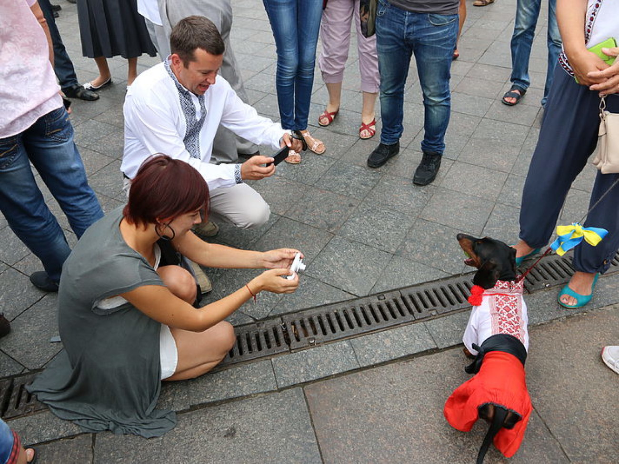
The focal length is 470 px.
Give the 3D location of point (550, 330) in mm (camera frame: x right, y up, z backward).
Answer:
(1311, -537, -2547)

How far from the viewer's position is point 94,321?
1981 mm

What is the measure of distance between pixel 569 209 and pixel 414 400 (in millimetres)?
1952

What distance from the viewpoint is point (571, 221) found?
10.5 feet

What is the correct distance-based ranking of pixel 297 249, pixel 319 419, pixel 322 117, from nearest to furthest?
1. pixel 319 419
2. pixel 297 249
3. pixel 322 117

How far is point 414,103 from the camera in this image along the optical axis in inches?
186

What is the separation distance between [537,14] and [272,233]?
3346mm

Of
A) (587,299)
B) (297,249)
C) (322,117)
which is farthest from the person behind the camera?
(322,117)

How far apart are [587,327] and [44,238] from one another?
3020mm

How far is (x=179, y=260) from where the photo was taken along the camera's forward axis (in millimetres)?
2469

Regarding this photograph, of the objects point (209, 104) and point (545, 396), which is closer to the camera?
point (545, 396)

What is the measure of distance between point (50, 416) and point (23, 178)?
46.1 inches

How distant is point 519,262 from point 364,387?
4.39 ft

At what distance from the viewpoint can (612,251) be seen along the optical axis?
2.49 metres

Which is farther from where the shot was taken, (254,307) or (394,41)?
(394,41)

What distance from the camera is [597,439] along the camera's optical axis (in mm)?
2059

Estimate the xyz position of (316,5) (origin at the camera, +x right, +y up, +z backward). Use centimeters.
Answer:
(6, 171, -353)

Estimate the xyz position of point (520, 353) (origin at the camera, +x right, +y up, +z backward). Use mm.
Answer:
(905, -521, -2008)

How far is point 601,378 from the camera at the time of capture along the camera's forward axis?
2.30 m

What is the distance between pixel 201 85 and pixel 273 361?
1536 mm

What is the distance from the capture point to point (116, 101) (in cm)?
498

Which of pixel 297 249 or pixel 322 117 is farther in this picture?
pixel 322 117

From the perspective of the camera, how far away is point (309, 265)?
3.00 meters
